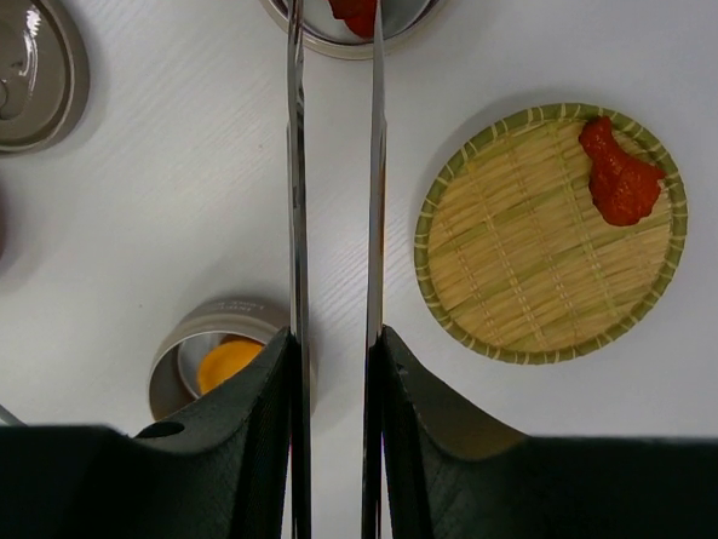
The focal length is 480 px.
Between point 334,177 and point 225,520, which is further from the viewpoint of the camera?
point 334,177

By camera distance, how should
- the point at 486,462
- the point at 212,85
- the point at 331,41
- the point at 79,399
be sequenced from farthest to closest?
the point at 79,399 > the point at 212,85 > the point at 331,41 > the point at 486,462

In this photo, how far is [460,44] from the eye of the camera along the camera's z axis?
11.35 inches

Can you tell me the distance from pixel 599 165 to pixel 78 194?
34.0 centimetres

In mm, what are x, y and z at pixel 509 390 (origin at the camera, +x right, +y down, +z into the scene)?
(118, 95, 375)

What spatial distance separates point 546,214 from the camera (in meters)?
0.32

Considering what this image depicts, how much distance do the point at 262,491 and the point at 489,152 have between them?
0.871 ft

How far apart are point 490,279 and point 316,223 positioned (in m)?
0.13

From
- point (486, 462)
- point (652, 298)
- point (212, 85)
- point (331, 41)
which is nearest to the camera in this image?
point (486, 462)

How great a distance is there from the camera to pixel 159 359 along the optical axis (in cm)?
30.1

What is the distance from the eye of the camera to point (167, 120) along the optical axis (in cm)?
30.2

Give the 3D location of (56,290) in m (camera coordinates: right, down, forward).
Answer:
(-0.224, 0.015, 0.344)

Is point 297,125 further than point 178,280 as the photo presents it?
No

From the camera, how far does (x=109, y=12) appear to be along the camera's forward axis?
0.918 ft

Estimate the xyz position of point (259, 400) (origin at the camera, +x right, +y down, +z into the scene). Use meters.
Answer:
(-0.018, 0.024, 0.086)

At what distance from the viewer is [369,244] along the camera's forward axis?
0.33 metres

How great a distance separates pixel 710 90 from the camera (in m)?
0.30

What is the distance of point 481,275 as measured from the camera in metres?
0.33

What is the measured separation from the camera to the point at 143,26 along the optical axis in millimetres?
283

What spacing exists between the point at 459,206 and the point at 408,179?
0.125 ft

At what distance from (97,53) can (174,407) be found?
24.3cm

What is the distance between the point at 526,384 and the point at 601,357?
0.195 ft

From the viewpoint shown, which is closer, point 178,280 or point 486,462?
point 486,462
